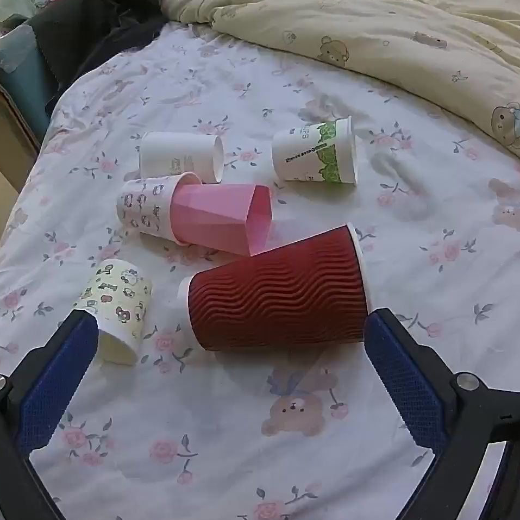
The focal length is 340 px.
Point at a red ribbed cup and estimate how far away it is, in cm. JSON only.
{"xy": [299, 294], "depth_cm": 20.0}
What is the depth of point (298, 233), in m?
0.317
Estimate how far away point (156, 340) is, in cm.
27.6
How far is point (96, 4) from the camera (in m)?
0.824
